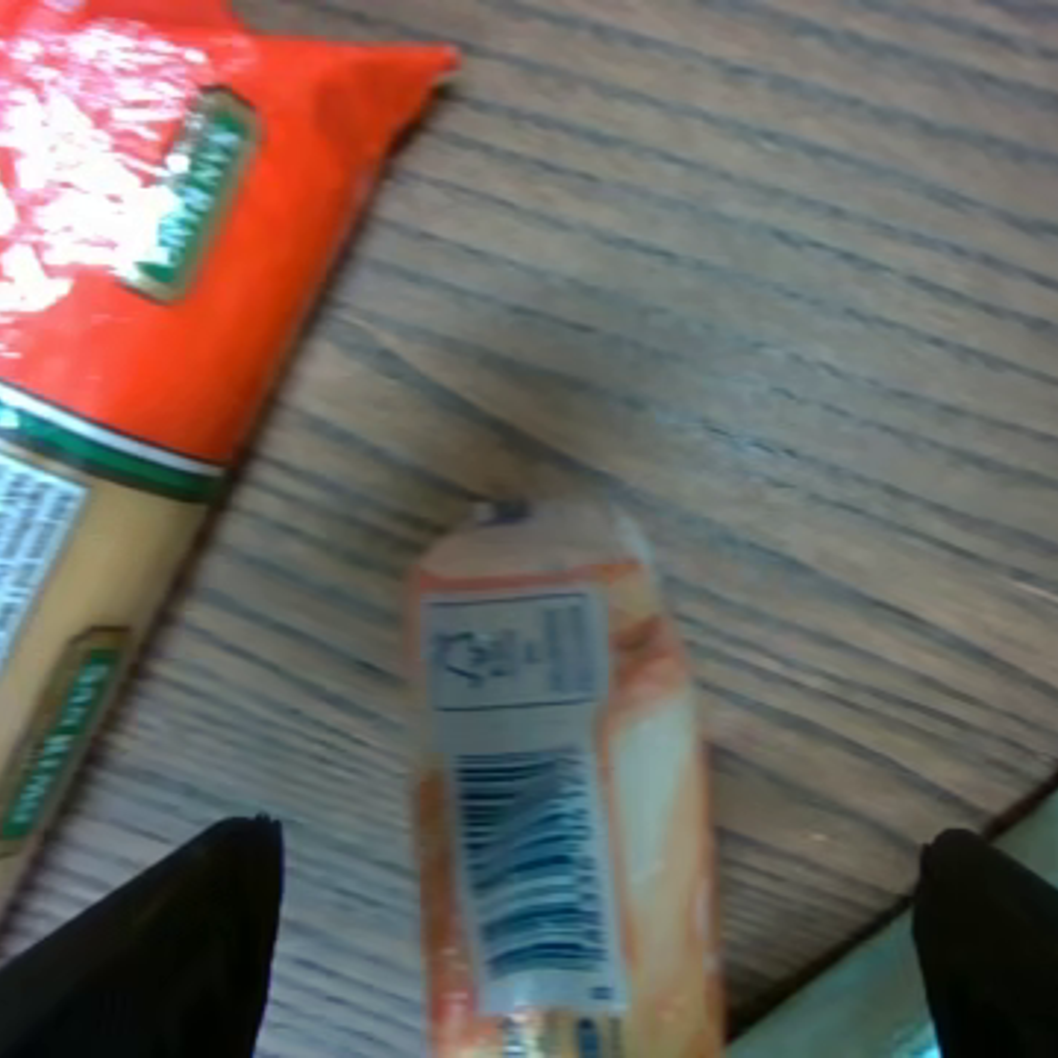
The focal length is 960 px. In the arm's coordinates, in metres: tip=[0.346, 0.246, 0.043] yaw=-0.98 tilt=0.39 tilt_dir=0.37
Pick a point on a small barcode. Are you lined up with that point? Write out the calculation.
Small barcode: at (527, 821)
Where the gripper would land: (597, 875)
Error right in the image ≈ -0.008 m
Error up in the image ≈ 0.006 m
Image right, in the arm's axes = (cos(yaw), sin(yaw)) = (cos(-0.98), sin(-0.98)) = (0.557, -0.830)
Image up, in the arm's axes = (-sin(yaw), cos(yaw)) = (0.830, 0.557)
Move = error right × image right + error up × image up = -0.008 × (0.557, -0.830) + 0.006 × (0.830, 0.557) = (0.001, 0.010) m
Goal = tip + move = (0.346, 0.246) + (0.001, 0.010) = (0.347, 0.256) m
Distance to move = √(0.001² + 0.010²) = 0.010 m
Lined up (within 0.02 m)? 0.010 < 0.02, so yes
